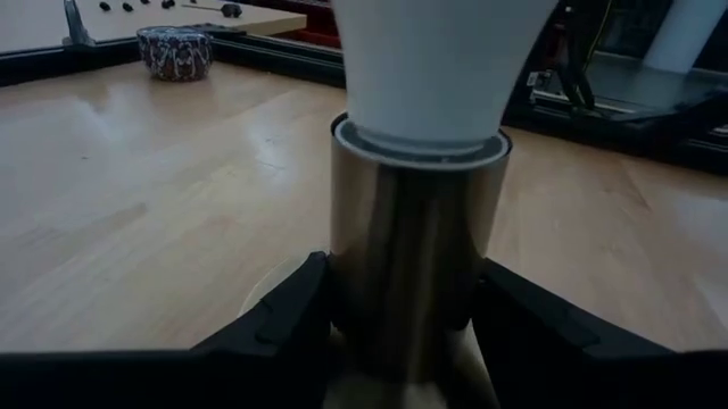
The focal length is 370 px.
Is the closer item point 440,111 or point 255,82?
point 440,111

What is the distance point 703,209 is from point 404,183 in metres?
0.29

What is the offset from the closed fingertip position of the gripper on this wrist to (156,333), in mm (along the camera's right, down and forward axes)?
(-82, 24, 15)

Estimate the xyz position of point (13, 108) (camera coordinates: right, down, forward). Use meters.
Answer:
(-0.244, -0.069, 0.252)

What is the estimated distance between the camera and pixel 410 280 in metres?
0.09

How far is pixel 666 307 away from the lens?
165 mm

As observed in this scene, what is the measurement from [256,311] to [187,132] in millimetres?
225

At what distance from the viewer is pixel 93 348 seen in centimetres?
11.8

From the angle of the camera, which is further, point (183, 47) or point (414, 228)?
point (183, 47)

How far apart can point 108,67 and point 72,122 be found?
0.443 ft

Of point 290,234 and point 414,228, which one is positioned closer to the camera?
point 414,228

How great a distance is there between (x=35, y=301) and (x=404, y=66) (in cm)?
15.1

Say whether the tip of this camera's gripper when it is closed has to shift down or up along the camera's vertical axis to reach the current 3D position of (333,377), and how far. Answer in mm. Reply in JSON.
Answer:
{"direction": "down", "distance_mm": 28}

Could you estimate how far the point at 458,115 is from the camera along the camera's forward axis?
7.1cm

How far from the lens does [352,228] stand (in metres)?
0.09

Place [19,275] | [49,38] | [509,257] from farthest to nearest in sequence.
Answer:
[49,38] > [509,257] > [19,275]

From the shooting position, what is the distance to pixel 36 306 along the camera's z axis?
0.419 ft

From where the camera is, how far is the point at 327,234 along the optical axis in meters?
0.18

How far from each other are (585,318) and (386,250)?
4.1cm

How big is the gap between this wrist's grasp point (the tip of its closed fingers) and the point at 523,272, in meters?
0.09

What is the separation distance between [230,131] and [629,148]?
331 mm

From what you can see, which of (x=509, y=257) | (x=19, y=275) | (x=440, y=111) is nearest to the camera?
(x=440, y=111)

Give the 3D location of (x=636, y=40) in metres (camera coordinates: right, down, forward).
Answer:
(2.258, -1.406, 3.048)

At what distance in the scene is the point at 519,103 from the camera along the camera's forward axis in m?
0.34

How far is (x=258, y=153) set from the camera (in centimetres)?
24.1

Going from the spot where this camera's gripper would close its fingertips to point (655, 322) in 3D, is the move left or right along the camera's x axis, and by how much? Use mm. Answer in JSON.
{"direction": "right", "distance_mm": 115}

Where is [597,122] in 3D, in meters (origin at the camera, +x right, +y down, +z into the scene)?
(0.202, -0.075, 0.320)
